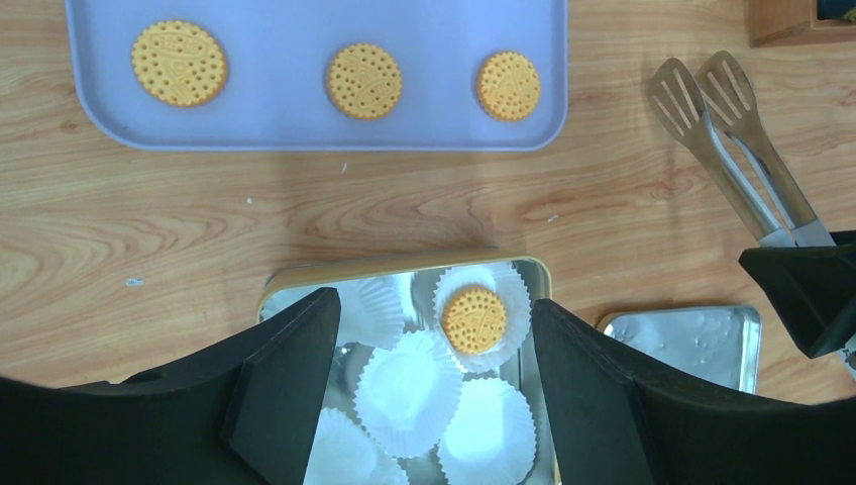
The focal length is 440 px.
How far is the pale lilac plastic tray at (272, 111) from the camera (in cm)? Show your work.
True size ≈ 31.1 cm
Edge pixels: (75, 75), (567, 75)
Size in pixels = 567 − 75 = 492 px
Distance from the camera = focal length × true size ÷ size in pixels = 440 × 31.1 ÷ 492 = 27.8 cm
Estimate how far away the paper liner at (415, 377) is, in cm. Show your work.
True size ≈ 8.1 cm
Edge pixels: (379, 444), (437, 338)
Size in pixels = √((437 − 379)² + (444 − 338)²) = 121 px
Distance from the camera = focal length × true size ÷ size in pixels = 440 × 8.1 ÷ 121 = 29.5 cm
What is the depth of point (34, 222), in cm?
24.5
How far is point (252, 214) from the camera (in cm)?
27.9
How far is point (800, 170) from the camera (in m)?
0.423
